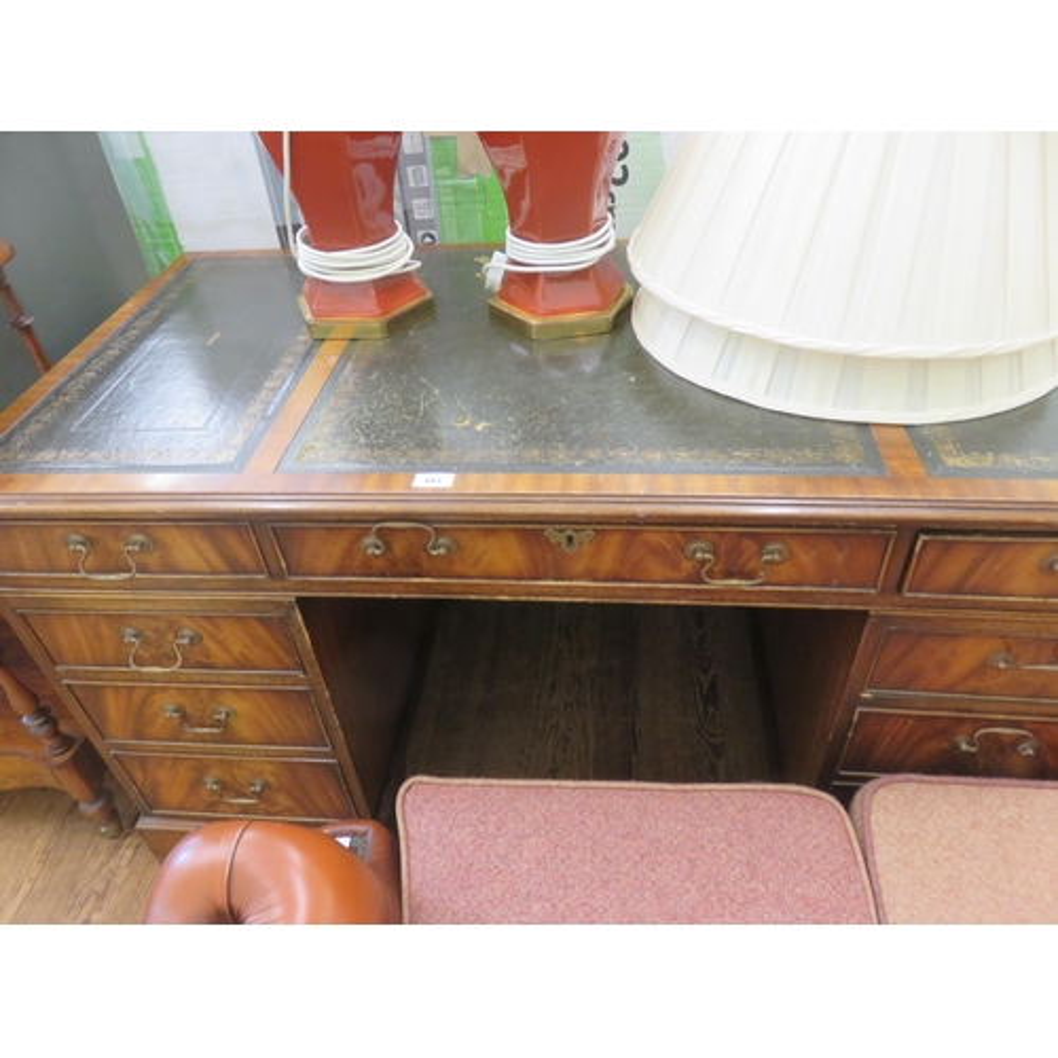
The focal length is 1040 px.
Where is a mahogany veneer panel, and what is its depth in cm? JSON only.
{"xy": [587, 553], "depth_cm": 102.9}
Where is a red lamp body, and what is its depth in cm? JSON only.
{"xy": [350, 223], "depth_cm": 116.8}
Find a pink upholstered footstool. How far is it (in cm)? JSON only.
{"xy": [627, 851], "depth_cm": 106.0}
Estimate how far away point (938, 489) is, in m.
0.963
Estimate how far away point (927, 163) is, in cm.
93.5
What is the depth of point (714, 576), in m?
1.031
